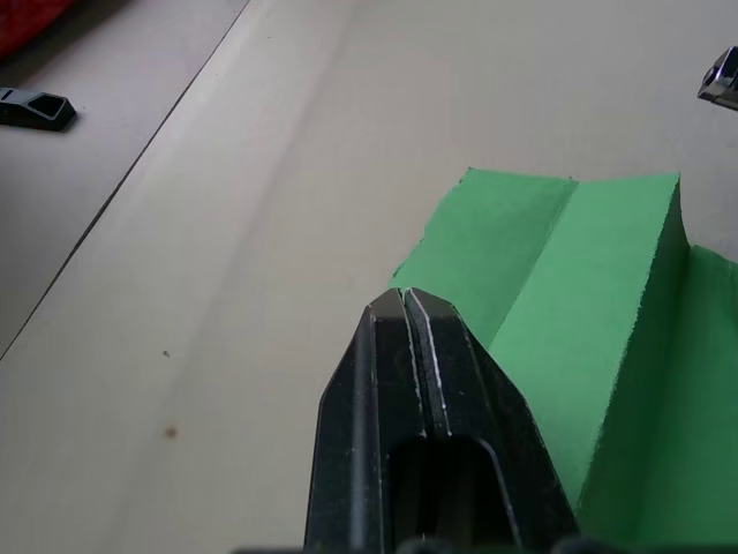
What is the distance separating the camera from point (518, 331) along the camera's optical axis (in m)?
0.117

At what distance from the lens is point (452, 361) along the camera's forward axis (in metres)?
0.066

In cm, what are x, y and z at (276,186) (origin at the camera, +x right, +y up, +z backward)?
(-3.7, 3.6, -18.3)

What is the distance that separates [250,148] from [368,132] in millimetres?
52

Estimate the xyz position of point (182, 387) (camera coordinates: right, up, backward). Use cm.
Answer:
(-5.7, -3.4, -13.8)

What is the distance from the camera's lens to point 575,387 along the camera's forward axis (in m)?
0.094

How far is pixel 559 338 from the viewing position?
106 mm

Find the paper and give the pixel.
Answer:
(577,290)

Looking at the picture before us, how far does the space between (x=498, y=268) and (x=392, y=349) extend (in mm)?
79

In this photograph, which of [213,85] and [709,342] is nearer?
[709,342]

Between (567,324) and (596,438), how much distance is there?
29mm

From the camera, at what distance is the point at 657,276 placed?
111 millimetres

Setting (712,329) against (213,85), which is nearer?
(712,329)

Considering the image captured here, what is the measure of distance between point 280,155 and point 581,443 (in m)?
0.157

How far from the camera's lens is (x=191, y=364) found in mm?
142

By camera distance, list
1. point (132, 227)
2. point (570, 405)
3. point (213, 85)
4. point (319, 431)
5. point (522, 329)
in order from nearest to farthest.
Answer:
point (319, 431) → point (570, 405) → point (522, 329) → point (132, 227) → point (213, 85)

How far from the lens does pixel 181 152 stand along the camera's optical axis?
0.203 metres

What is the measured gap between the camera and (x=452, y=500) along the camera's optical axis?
6.1cm
